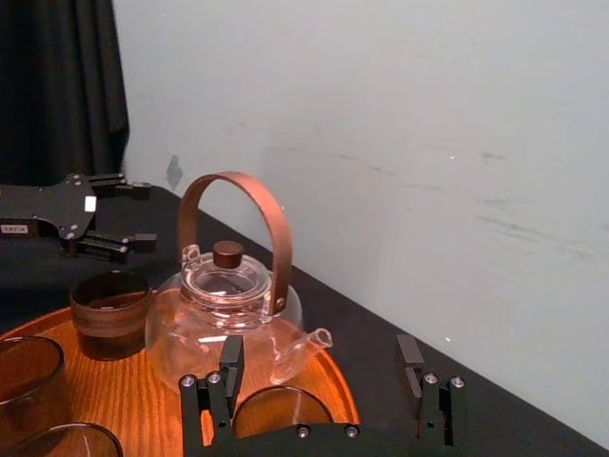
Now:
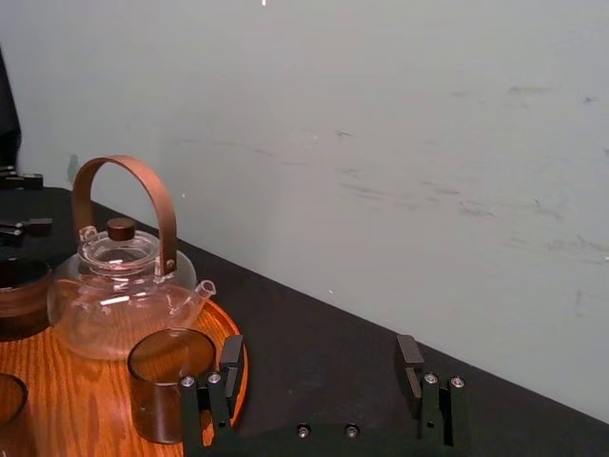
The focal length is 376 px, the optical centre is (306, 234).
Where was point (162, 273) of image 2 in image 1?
[270, 312]
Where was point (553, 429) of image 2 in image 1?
out of view
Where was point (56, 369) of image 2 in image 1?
[149, 405]
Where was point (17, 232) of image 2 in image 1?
[123, 249]
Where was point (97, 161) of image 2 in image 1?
[209, 177]
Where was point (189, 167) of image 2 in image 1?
[292, 178]
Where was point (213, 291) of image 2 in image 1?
[329, 343]
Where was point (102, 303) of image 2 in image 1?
[200, 340]
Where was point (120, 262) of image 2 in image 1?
[223, 294]
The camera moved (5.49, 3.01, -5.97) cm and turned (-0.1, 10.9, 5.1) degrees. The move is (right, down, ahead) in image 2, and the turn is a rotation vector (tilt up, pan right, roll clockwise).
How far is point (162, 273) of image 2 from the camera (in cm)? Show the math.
In image 1: (270, 312)
Lens distortion: small
Without the rotation = (270, 312) rotated by (0.1, -10.9, -5.1) degrees = (203, 320)
Shift in y = 320 - 273 = 47 px
Pixels from centre = 320 - 234 = 86 px
Depth = (focal length * move down - pixels from centre * move ahead) / shift = (376 * 3.01 - 86 * (-5.97)) / 47 = (1131.76 - (-513.42)) / 47 = 1645.18 / 47 = 35.0 cm
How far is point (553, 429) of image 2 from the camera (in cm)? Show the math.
In image 1: out of view, so can't triangulate
Estimated depth: about 34.1 cm
